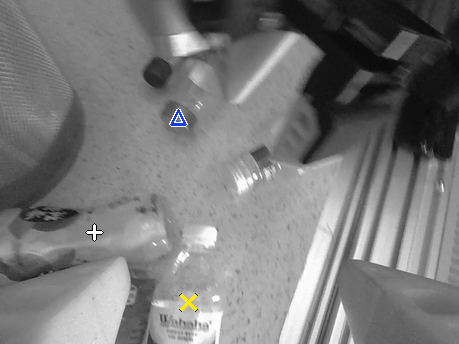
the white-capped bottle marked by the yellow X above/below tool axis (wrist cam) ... down 125 millimeters
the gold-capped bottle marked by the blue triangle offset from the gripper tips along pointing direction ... 229 millimeters
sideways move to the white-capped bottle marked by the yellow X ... left 36 millimeters
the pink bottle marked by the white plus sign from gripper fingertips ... 187 millimeters
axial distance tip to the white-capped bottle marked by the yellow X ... 85 millimeters
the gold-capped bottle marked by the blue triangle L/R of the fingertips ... left
